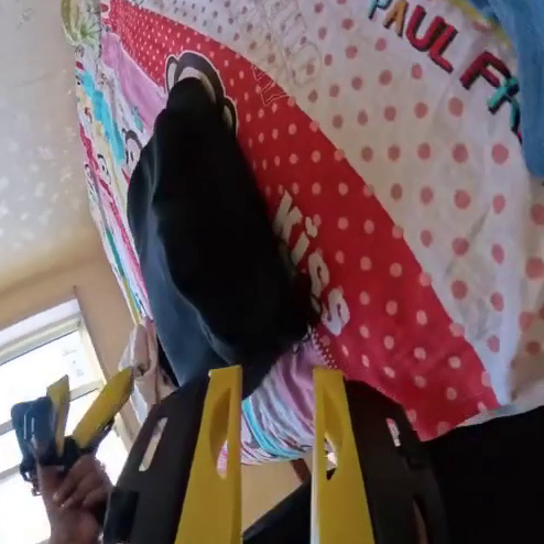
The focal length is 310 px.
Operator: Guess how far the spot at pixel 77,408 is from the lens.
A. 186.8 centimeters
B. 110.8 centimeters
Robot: A
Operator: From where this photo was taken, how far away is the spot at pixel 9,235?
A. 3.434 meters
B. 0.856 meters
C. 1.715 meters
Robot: C
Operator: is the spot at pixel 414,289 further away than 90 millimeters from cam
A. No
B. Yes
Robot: B
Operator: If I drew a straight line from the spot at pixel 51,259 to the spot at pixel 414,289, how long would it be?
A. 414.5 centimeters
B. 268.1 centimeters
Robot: B
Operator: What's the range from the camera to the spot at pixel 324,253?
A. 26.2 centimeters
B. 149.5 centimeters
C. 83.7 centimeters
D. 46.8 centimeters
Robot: A
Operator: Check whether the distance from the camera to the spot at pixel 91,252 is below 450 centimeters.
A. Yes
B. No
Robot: A
